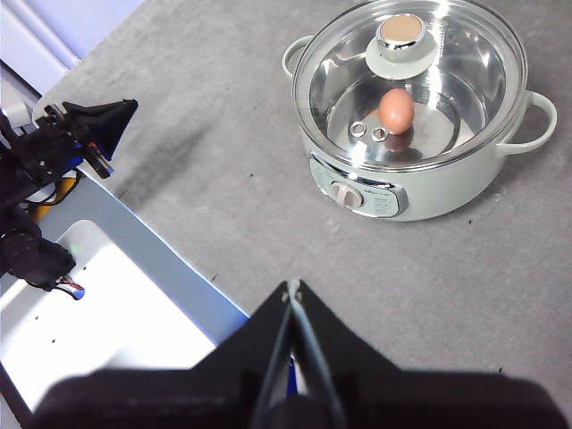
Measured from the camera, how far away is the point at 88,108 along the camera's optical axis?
49.4 centimetres

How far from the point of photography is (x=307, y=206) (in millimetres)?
548

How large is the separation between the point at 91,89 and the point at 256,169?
0.394 meters

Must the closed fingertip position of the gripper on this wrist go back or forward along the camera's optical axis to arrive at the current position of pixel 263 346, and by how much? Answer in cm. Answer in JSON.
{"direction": "back", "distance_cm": 4.6}

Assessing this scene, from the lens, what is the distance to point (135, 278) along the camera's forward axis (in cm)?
55.9

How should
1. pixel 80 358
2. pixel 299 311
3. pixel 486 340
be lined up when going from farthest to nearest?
1. pixel 80 358
2. pixel 486 340
3. pixel 299 311

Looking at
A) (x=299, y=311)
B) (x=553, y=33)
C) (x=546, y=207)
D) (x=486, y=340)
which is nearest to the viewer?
(x=299, y=311)

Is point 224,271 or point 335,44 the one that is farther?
point 224,271

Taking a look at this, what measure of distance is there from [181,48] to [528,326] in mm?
695

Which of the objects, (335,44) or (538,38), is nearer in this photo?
(335,44)

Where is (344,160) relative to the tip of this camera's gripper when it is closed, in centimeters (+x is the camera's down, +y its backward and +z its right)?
(-7.9, -27.3, 5.2)

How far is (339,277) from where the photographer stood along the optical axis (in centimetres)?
49.6

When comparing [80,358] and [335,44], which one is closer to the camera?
[335,44]

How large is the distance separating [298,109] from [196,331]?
0.300 meters

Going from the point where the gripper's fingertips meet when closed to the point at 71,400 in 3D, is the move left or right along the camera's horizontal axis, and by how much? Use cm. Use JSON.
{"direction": "left", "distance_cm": 2.8}

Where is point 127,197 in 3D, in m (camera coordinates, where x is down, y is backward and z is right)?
(-0.025, -0.626, -0.256)

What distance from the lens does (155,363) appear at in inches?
19.76

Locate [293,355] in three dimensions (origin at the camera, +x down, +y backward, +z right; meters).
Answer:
(0.043, -0.122, 0.000)

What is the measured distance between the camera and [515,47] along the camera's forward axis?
1.328ft

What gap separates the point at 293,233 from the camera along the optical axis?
0.536m

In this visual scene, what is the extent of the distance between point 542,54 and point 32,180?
67.2cm

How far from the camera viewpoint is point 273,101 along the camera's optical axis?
2.103 ft

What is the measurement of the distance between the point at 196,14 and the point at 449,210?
61.2cm

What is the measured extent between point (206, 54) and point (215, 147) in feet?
0.674

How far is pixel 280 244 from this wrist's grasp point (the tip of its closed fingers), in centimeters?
40.0

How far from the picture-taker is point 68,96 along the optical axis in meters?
0.762

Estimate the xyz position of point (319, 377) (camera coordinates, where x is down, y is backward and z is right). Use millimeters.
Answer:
(34, -84, 5)
